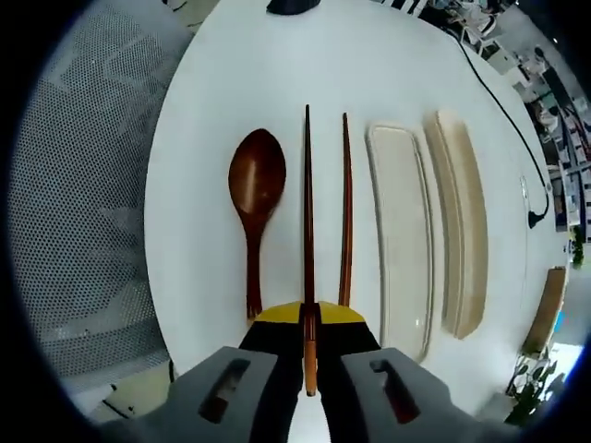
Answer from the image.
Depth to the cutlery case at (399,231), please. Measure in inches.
5.9

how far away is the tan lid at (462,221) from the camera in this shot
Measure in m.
0.152

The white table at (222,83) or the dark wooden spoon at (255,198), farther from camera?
white table

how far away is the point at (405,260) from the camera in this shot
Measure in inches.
5.8

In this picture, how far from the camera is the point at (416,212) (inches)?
6.1

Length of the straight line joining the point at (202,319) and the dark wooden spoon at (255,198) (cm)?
10.5

